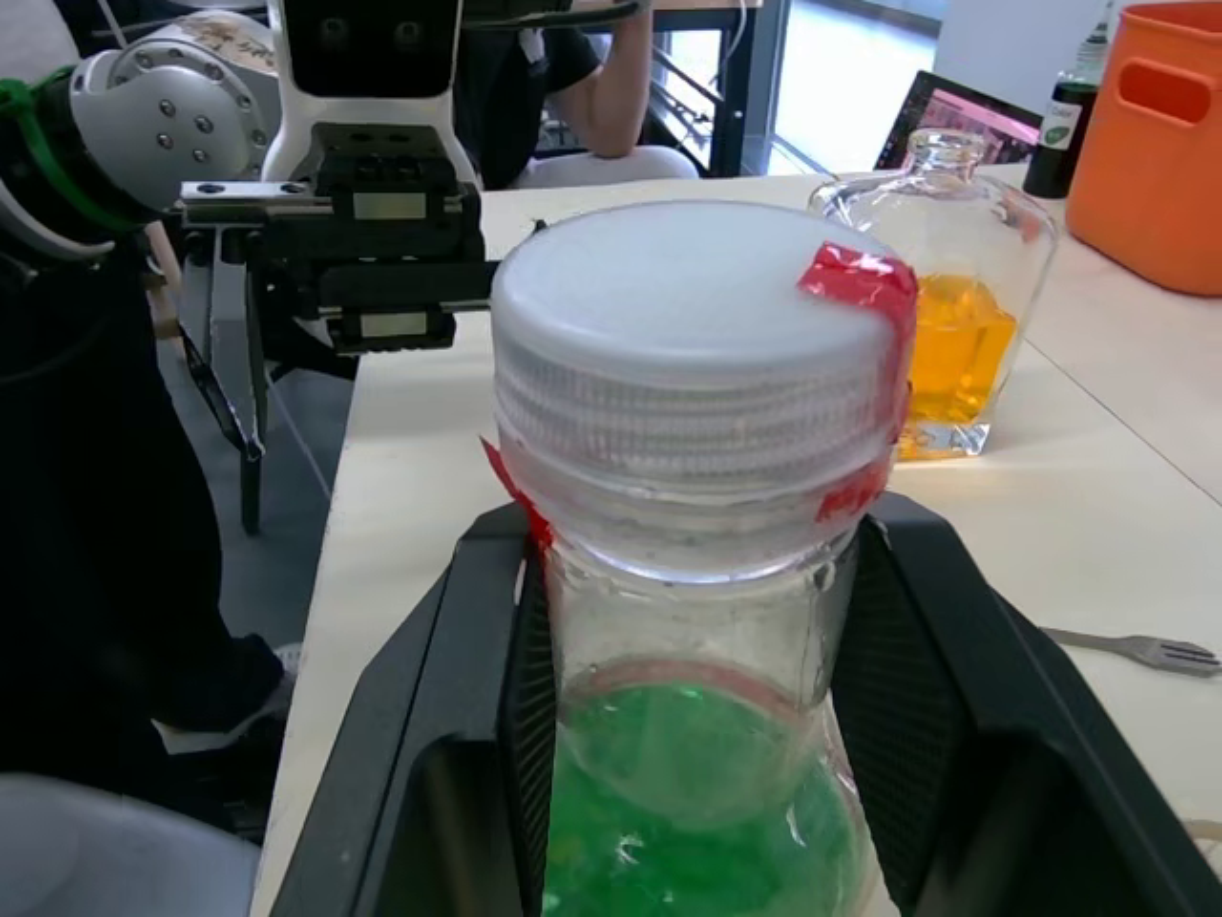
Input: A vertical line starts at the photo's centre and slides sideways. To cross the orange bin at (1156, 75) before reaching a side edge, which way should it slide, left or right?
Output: Right.
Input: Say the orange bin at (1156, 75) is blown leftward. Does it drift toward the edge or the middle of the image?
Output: The middle.
